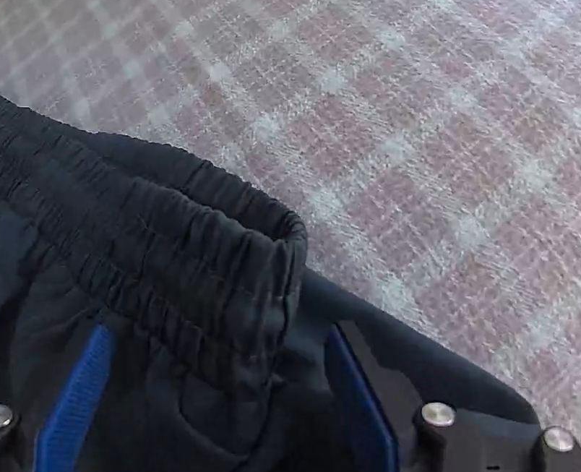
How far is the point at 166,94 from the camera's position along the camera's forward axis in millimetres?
223

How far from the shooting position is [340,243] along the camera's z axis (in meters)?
0.174

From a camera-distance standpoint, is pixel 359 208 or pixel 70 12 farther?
pixel 70 12

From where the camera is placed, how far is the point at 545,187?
0.161 m

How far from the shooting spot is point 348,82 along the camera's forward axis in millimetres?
198

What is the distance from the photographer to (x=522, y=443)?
7.5 cm

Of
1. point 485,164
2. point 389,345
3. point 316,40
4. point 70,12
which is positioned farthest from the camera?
point 70,12

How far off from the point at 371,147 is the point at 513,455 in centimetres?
13.8

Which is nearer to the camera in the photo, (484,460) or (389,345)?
(484,460)

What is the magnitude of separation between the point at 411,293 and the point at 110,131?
174 mm

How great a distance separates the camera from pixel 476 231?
6.42 inches

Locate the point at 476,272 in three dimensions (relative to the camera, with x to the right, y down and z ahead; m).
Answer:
(0.070, 0.014, 0.158)

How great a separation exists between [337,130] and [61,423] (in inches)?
6.19

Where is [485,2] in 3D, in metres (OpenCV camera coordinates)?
(0.107, -0.117, 0.195)

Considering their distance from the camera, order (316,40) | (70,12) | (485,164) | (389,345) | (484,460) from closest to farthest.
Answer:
(484,460) → (389,345) → (485,164) → (316,40) → (70,12)

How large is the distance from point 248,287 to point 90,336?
0.057 m

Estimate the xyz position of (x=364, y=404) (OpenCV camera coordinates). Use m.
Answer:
(0.017, 0.036, 0.090)

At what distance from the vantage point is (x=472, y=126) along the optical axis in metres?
0.177

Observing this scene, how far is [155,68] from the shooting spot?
23.3 centimetres

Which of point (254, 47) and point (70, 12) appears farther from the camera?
point (70, 12)

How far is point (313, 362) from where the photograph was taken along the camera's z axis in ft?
0.491

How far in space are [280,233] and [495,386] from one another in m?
0.092

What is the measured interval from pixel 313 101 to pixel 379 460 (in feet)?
0.526
